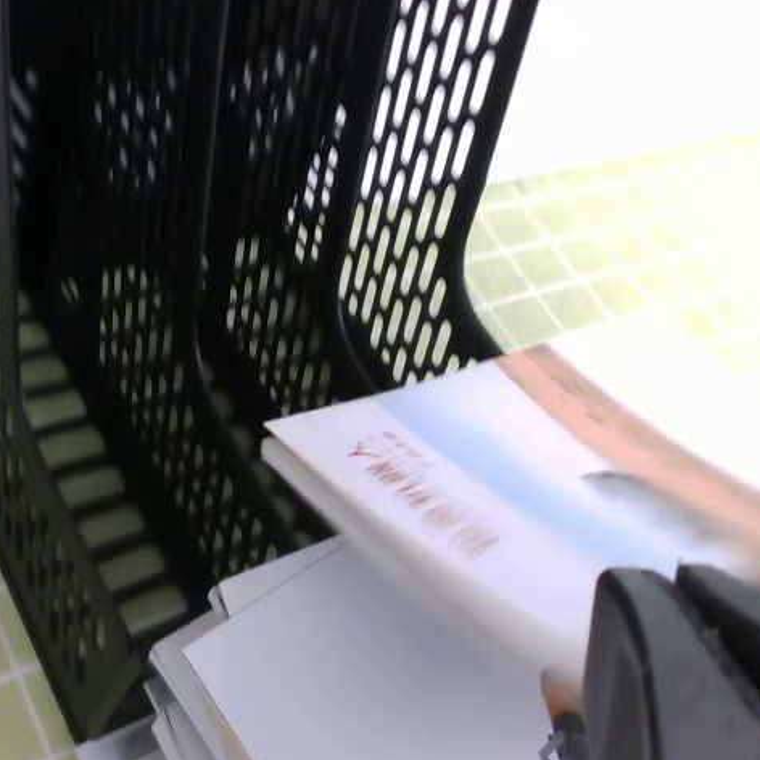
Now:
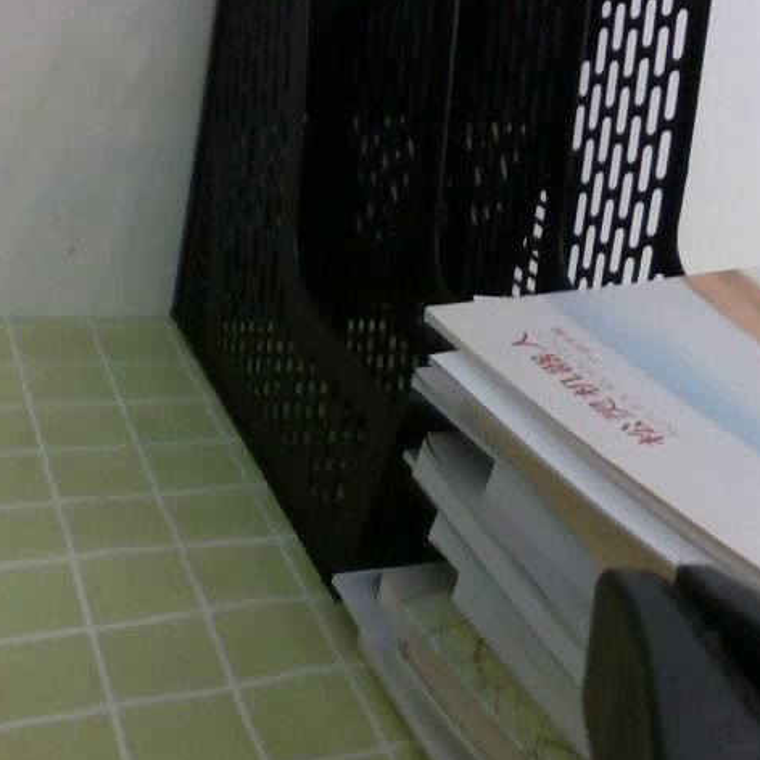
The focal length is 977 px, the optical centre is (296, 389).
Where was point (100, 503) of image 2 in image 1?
out of view
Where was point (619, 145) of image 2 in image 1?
[404, 164]
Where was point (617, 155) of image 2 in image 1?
[402, 174]
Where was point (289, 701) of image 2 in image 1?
out of view
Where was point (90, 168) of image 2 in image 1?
out of view
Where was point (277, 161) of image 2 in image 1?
out of view
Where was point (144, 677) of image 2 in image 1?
out of view
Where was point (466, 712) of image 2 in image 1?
out of view
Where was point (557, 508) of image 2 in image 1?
out of view
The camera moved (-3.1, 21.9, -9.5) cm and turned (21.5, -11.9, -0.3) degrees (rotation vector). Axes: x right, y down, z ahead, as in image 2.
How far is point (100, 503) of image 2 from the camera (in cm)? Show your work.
In image 1: out of view, so can't triangulate
Depth ~ 48.7 cm
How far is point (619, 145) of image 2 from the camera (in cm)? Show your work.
In image 1: (404, 164)
Lens distortion: small
Without the rotation = (404, 164) rotated by (-21.5, 11.9, 0.3) degrees = (617, 536)
Parallax in y = 536 - 145 = 391 px
Pixels from centre = 536 - 389 = 147 px
Depth = (focal length * move down - pixels from centre * move ahead) / parallax = (977 * 21.9 - 147 * (-9.5)) / 391 = (21396.3 - (-1396.5)) / 391 = 22792.8 / 391 = 58.3 cm
